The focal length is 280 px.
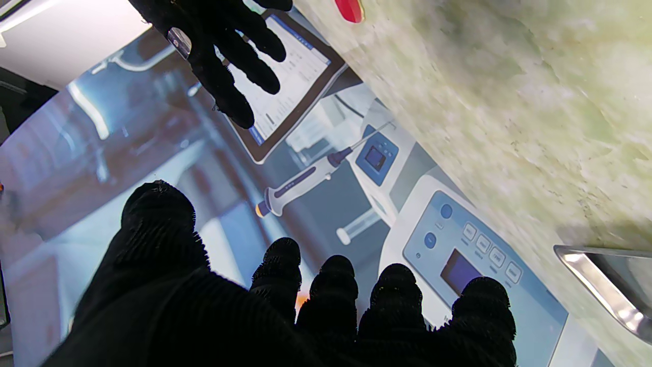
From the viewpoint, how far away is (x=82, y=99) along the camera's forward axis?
100.2 centimetres

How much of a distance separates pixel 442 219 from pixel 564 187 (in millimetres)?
350

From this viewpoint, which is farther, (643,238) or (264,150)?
(264,150)

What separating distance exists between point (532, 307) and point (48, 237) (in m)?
1.325

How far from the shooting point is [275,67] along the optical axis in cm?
86.8

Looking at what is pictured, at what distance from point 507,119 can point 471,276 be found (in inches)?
15.83

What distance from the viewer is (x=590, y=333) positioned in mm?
472

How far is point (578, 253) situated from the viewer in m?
0.306

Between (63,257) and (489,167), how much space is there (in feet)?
3.754

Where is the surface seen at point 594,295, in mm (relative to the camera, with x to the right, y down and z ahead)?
(312, 130, 314)

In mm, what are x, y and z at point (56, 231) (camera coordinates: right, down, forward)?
(-847, 155, 873)

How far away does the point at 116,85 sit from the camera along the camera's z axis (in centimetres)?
100.9

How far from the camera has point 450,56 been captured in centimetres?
29.5

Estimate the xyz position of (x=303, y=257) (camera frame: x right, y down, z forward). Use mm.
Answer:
(-47, 179, 667)

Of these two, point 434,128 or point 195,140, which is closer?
point 434,128

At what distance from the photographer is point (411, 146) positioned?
684 mm

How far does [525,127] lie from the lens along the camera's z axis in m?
0.263

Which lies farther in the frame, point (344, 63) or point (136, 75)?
point (136, 75)

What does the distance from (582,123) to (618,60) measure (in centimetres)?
6.1

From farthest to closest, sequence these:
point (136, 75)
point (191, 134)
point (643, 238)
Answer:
point (136, 75)
point (191, 134)
point (643, 238)

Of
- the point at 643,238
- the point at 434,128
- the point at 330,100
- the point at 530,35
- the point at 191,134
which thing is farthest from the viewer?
the point at 191,134

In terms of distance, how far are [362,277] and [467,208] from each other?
27.5 cm

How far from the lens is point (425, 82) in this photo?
39.1 centimetres
